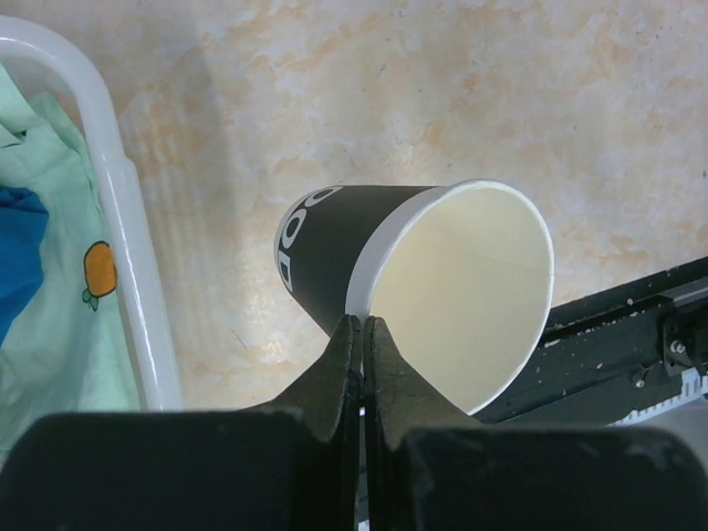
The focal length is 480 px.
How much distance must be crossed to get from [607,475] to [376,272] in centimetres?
11.1

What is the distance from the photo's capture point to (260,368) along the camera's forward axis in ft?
1.25

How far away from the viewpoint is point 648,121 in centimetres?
41.6

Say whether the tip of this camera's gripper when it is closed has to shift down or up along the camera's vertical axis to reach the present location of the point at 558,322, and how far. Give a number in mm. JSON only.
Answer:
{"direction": "down", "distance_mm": 35}

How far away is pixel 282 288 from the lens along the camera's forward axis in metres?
0.37

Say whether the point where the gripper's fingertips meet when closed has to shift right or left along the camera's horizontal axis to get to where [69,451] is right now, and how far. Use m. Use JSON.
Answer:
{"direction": "left", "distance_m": 0.022}

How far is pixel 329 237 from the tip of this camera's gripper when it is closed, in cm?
3.7

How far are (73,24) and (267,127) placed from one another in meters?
0.13

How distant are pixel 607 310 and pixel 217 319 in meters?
0.37

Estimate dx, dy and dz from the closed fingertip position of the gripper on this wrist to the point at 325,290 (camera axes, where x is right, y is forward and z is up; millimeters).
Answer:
(-13, 15, 11)

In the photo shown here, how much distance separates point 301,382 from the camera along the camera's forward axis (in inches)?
3.65

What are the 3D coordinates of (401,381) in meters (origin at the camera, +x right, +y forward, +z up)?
(0.009, 0.092, -0.022)

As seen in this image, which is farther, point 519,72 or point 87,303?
point 519,72

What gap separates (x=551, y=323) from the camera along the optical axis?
1.471ft

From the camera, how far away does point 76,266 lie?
0.29 metres

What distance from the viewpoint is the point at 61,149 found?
0.27m

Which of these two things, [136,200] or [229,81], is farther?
[229,81]

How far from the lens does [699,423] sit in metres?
0.53

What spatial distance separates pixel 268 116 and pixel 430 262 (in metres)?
0.19

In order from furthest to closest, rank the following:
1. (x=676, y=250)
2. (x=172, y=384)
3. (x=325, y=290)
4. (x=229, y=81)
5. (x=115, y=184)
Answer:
1. (x=676, y=250)
2. (x=229, y=81)
3. (x=172, y=384)
4. (x=115, y=184)
5. (x=325, y=290)

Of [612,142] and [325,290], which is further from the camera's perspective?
[612,142]

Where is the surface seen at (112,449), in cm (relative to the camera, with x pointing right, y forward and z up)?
(-1.6, 3.2, -1.2)

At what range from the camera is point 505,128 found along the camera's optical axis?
382mm

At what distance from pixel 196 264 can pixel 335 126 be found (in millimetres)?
142

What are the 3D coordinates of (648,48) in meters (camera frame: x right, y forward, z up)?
(0.251, 0.398, 0.185)

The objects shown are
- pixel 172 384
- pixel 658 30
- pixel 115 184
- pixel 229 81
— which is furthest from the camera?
pixel 658 30

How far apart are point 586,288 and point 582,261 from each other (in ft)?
0.09
